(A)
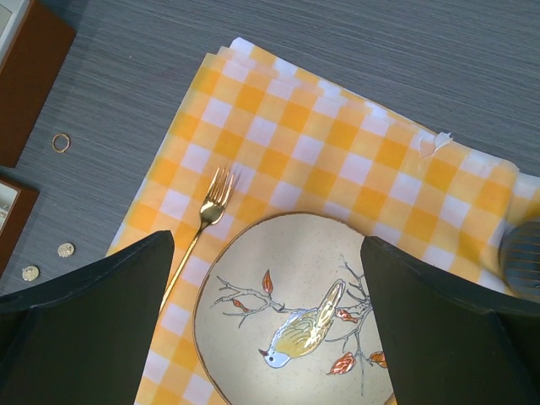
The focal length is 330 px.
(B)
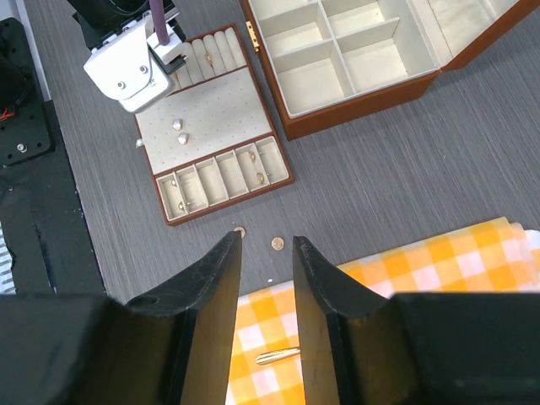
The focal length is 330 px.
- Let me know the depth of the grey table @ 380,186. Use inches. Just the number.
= 15.4
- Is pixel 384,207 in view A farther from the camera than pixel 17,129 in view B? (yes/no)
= No
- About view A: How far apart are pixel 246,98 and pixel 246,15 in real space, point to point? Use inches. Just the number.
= 3.8
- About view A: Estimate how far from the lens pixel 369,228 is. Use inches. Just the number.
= 12.1
